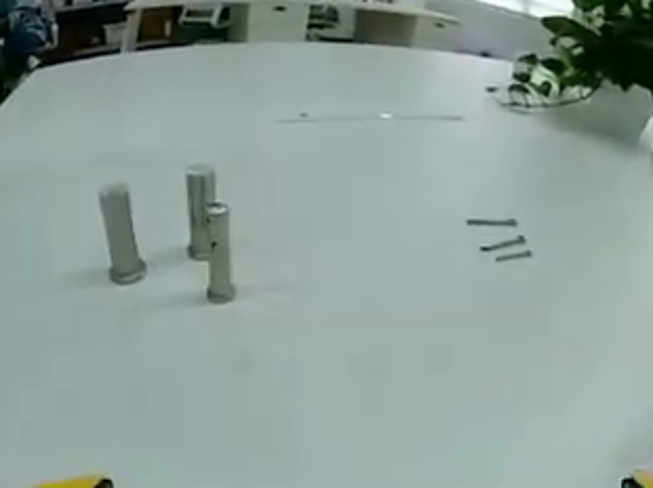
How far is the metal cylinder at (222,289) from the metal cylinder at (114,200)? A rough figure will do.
0.09 m.
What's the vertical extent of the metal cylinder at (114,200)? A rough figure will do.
0.06 m.
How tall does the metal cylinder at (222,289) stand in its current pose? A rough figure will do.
0.06 m.
